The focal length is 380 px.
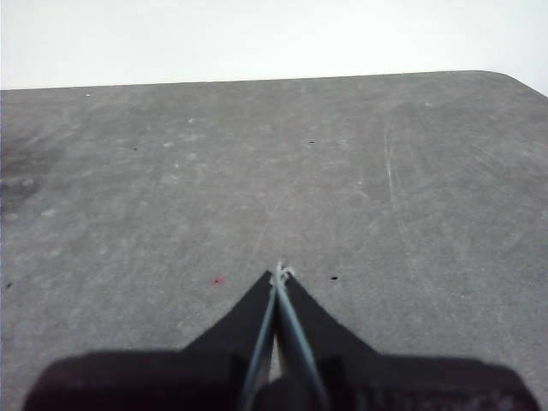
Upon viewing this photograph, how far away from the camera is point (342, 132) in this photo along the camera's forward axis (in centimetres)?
52.0

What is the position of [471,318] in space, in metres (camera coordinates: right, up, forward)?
(0.128, -0.077, 0.261)

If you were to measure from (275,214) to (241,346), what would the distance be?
28.8cm

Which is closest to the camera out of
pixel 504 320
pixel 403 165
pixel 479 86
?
pixel 504 320

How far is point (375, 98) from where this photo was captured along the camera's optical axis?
63.0cm

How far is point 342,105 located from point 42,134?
1.435 ft

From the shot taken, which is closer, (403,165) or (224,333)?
(224,333)

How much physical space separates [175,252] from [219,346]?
25.9 centimetres

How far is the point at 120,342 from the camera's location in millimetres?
253

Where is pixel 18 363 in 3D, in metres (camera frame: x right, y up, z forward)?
(-0.165, -0.100, 0.242)

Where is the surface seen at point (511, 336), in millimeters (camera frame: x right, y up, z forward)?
(148, -85, 248)

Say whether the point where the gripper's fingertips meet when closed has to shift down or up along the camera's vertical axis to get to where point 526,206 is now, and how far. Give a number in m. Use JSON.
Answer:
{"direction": "up", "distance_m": 0.024}

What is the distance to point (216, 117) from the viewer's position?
1.894 feet

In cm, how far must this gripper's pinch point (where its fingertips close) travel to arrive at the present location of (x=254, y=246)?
19.7

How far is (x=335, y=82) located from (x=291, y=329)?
2.188 ft

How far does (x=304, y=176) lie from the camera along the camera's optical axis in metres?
0.425

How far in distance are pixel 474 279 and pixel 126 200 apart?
1.069 ft

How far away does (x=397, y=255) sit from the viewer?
1.031 feet

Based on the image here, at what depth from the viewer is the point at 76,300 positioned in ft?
0.936

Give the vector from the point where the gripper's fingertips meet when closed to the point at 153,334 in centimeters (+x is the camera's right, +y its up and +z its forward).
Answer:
(-8.5, -6.1, 12.5)

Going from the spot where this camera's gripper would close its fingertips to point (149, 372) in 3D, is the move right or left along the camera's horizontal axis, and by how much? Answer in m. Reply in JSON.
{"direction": "left", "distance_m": 0.018}

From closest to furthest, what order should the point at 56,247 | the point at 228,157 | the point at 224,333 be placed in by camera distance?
1. the point at 224,333
2. the point at 56,247
3. the point at 228,157

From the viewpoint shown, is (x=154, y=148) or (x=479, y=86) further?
(x=479, y=86)

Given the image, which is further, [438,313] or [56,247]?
[56,247]

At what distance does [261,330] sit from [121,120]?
56.4 cm

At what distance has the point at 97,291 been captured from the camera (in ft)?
0.956

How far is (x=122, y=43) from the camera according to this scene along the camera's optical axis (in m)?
0.680
